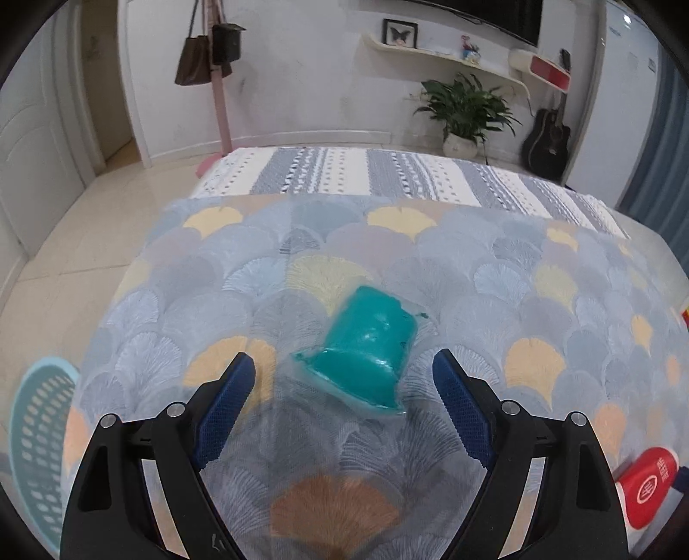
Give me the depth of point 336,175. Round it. 27 centimetres
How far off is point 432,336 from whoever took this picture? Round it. 14 centimetres
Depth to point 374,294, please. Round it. 13 centimetres
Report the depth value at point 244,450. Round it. 10 centimetres
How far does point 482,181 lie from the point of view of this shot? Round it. 29 centimetres
